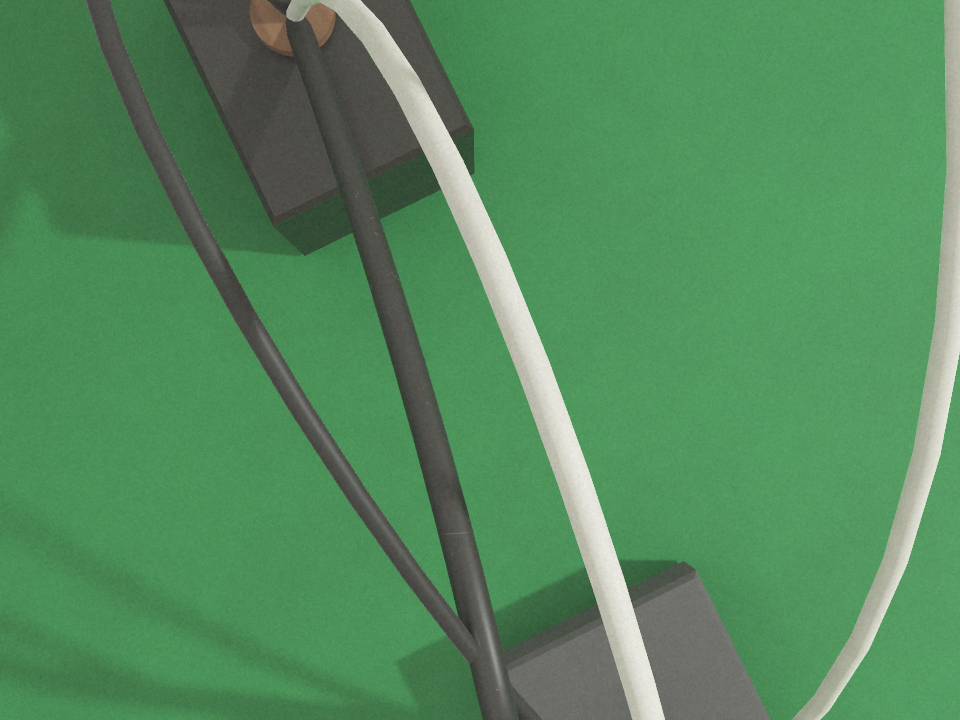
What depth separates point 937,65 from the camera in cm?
43.6

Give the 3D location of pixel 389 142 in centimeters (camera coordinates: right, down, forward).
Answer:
(-3.0, -7.1, 36.2)

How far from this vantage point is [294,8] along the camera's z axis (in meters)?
0.335

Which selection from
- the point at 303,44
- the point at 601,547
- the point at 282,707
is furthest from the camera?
the point at 282,707

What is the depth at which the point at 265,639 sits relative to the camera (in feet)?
1.392

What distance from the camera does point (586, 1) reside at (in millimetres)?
437

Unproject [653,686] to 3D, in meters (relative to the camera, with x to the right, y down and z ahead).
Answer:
(0.031, 0.059, 0.201)

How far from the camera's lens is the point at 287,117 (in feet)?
1.190

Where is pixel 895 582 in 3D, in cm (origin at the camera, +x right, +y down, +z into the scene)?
(8.5, 4.5, 22.6)

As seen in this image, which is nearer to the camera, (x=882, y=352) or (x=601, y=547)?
(x=601, y=547)

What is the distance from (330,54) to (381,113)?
1.01 inches

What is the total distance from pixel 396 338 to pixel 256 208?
6.29 inches

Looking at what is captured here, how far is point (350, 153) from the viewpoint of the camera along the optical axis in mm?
328

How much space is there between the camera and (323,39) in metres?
0.361

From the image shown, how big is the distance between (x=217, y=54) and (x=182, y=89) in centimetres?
7.8

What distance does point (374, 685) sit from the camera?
42.3 centimetres

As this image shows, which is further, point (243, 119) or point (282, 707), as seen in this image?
point (282, 707)

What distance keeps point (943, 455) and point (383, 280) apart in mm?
247

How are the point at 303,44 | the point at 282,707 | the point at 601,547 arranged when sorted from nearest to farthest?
the point at 601,547 < the point at 303,44 < the point at 282,707

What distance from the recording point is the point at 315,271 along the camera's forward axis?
0.432 meters

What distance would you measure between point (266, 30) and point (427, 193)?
0.093 m

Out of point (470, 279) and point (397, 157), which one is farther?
point (470, 279)

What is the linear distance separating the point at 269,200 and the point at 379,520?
15.0 centimetres
